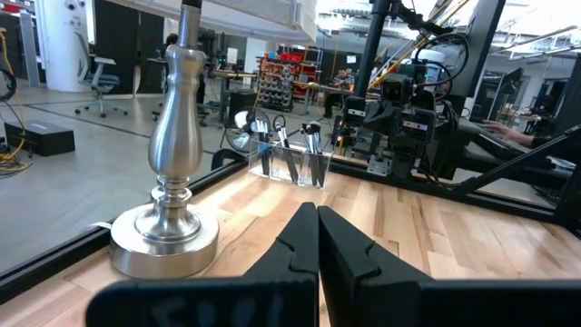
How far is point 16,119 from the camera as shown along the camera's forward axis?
8.153ft

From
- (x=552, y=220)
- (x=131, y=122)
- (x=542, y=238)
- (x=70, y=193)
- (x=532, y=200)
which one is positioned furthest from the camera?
(x=131, y=122)

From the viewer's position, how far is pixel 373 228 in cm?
39.6

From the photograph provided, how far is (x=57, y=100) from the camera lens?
3.150 metres

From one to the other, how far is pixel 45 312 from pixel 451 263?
15.89 inches

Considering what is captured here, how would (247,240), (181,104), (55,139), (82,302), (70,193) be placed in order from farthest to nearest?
(55,139), (70,193), (247,240), (181,104), (82,302)

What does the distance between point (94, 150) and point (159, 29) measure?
2413 millimetres

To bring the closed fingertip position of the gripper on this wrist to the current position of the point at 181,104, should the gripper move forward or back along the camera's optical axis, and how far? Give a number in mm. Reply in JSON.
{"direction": "forward", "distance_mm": 190}

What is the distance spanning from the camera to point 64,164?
1.986m

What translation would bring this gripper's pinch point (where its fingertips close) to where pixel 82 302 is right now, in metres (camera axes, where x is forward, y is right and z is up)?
(0.128, -0.183, -0.092)

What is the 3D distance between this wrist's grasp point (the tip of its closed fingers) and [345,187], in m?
0.395

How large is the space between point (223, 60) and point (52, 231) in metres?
3.005

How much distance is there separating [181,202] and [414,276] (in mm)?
305

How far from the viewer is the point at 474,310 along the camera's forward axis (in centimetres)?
3.7

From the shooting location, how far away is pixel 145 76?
3983 millimetres

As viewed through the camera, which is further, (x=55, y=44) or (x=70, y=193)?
(x=55, y=44)

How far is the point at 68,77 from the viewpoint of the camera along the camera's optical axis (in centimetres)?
363.3

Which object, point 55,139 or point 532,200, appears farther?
point 55,139

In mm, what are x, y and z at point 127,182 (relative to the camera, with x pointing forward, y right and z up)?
(1906, -1081, -104)

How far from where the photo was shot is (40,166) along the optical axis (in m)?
1.917

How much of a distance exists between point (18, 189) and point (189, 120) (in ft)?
6.586

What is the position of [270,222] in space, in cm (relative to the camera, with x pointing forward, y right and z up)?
(37.5, -2.9, -7.2)

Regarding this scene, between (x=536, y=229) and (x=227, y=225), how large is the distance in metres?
0.477

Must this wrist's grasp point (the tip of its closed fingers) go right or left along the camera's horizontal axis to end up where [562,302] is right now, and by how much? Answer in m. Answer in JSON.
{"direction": "right", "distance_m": 0.024}

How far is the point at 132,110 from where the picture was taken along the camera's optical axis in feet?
10.581

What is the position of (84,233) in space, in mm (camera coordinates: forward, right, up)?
(300, -215, -70)

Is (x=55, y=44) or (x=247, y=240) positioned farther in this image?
(x=55, y=44)
